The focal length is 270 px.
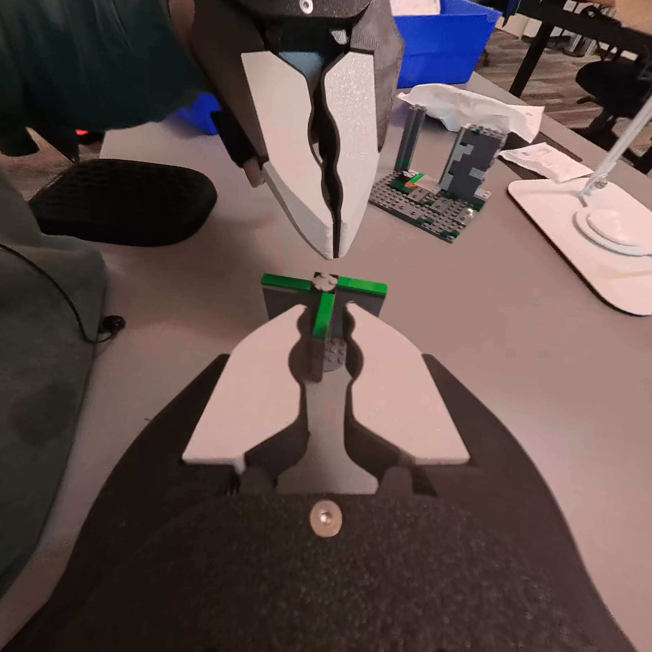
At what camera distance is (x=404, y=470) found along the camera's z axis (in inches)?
2.37

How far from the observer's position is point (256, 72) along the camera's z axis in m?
0.118

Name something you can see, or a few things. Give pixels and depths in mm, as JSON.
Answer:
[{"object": "bench", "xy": [494, 317], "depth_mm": 252}]

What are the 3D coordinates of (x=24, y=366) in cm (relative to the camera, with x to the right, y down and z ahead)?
(-17.7, 2.4, 16.1)

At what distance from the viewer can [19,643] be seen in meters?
0.121

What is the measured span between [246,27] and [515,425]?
274mm

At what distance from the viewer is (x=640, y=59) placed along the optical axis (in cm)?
150.9

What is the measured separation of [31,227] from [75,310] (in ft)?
0.226

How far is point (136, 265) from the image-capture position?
0.877 feet

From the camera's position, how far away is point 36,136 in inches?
59.92

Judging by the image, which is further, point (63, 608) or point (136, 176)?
point (136, 176)

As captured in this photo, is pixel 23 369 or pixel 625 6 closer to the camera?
pixel 23 369

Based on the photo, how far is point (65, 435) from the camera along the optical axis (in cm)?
17.2

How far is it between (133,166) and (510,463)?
43.8 centimetres

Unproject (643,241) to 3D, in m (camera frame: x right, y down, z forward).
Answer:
(0.357, -0.095, 0.308)

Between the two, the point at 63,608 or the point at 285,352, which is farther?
the point at 285,352

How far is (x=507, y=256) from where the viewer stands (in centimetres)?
29.8

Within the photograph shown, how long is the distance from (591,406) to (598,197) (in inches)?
12.33
